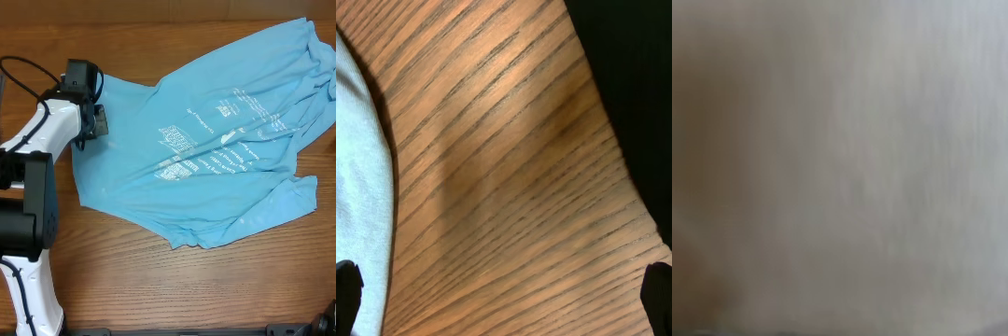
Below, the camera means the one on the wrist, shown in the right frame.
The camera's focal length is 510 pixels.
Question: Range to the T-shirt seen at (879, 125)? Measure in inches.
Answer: ~4.0 inches

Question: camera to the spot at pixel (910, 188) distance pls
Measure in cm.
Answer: ~10.4 centimetres

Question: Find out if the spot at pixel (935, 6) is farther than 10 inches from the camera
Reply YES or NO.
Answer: NO

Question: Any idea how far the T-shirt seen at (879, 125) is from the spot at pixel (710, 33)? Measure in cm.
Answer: ~3.7 centimetres

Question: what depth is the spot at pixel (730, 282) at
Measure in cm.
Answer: ~9.7 centimetres

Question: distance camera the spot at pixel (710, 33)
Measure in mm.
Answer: ~95 millimetres

